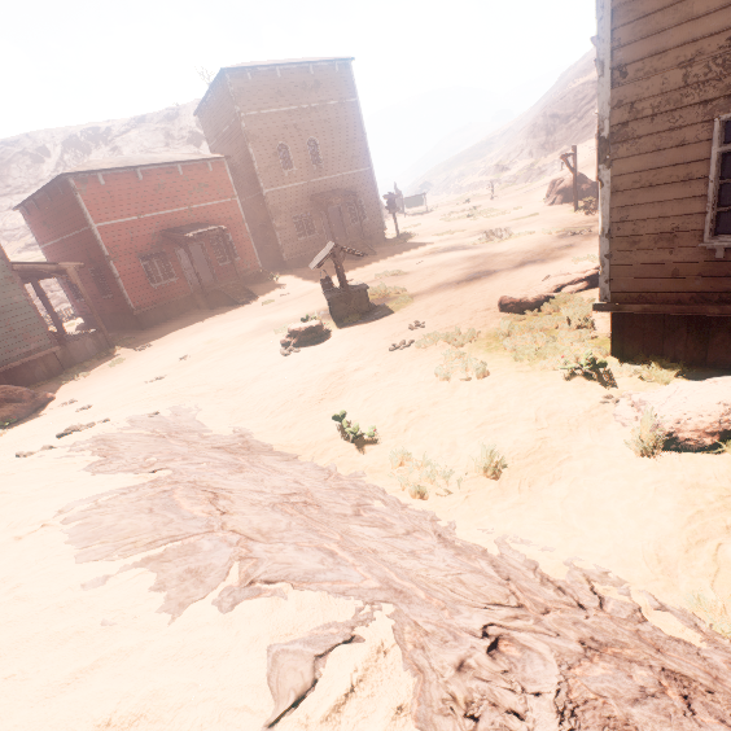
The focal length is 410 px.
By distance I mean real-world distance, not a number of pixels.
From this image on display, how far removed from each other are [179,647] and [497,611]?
1.52m

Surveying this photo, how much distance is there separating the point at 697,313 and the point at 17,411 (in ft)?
52.8

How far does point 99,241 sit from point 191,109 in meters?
55.3

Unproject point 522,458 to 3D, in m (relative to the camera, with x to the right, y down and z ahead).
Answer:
(2.05, 1.21, 5.26)

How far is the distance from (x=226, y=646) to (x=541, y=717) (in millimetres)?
987

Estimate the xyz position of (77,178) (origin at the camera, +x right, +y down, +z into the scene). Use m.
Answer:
(-12.39, -8.03, 18.71)

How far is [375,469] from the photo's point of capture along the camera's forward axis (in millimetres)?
5742

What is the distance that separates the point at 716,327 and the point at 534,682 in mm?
6572

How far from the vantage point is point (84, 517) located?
2214mm

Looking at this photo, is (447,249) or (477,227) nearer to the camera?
(447,249)

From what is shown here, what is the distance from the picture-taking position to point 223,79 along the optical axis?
2399 centimetres

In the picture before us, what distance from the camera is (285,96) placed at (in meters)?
25.2

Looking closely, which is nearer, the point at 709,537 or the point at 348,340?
the point at 709,537

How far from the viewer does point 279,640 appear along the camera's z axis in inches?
52.2

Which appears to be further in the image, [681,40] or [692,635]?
[681,40]

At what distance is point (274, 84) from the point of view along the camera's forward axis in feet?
81.3

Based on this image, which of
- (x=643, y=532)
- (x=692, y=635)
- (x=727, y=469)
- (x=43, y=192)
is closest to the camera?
(x=692, y=635)

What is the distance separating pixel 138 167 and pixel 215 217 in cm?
424

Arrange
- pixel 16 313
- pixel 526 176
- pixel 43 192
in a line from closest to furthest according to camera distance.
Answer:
1. pixel 16 313
2. pixel 43 192
3. pixel 526 176

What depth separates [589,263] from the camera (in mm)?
11162

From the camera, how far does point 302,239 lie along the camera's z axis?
27314mm

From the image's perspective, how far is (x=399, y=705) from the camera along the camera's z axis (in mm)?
1100

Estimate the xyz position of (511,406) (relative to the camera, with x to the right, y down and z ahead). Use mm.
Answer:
(2321, 656, 6464)
